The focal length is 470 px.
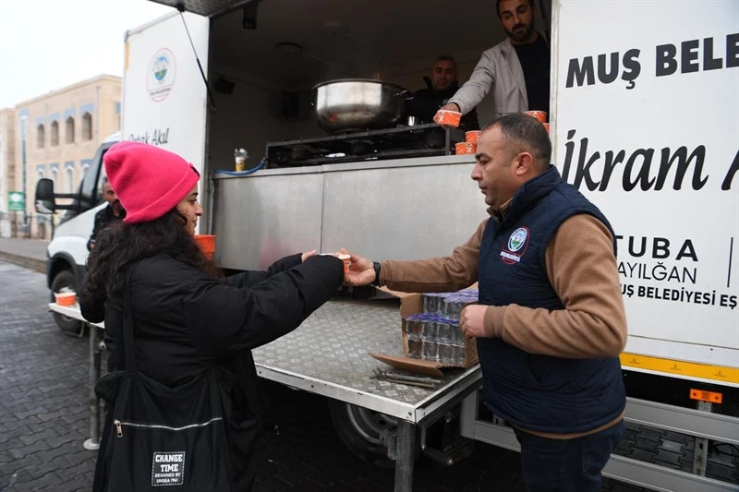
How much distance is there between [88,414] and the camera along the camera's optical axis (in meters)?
4.21

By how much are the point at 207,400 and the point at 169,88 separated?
3.80 meters

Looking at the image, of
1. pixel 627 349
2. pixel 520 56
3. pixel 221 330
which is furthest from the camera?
pixel 520 56

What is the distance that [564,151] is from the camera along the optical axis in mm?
2393

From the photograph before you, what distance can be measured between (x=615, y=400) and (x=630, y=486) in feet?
7.01

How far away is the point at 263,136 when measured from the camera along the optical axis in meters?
6.57

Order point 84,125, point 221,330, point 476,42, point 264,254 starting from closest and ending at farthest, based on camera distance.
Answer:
point 221,330 < point 264,254 < point 476,42 < point 84,125

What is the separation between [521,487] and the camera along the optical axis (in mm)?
3188

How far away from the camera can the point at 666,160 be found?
212 centimetres

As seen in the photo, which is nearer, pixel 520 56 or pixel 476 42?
pixel 520 56

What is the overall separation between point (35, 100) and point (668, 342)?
3885cm

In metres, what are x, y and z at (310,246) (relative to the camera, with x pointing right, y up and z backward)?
(-0.47, -0.01, -3.78)

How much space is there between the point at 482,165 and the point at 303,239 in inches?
90.9

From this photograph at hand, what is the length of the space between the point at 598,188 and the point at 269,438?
311cm

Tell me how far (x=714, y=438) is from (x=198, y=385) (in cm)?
221

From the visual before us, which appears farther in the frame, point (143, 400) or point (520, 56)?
point (520, 56)

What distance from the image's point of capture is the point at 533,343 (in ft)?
4.64

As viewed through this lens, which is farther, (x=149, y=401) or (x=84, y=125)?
(x=84, y=125)

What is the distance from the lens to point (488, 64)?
11.4 feet

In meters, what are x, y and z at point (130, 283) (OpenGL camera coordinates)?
(-0.74, -0.12, -1.46)

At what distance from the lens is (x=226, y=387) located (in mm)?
1544

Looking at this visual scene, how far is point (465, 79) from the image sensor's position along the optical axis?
18.9 feet

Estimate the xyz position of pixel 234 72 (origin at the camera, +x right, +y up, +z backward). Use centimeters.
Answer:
(-179, 230, -621)
